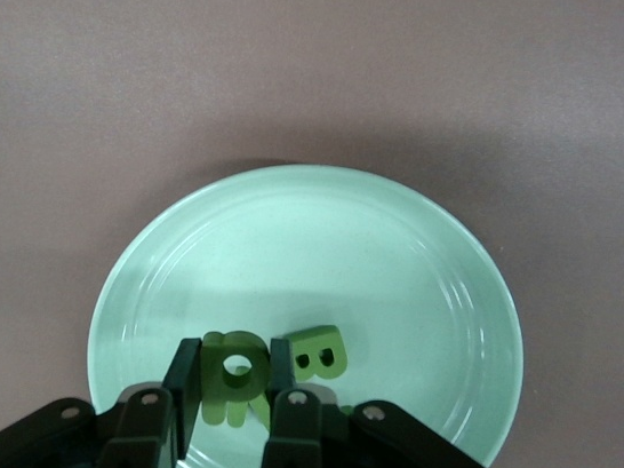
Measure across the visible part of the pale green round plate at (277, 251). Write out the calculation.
Actual span ≈ 18.2 cm
Edge pixels: (109, 274), (519, 331)
Apparent span = sqrt((519 - 109)^2 + (331 - 274)^2) = 414 px
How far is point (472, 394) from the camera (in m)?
0.22
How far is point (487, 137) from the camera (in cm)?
20.6
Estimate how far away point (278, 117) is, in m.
0.21
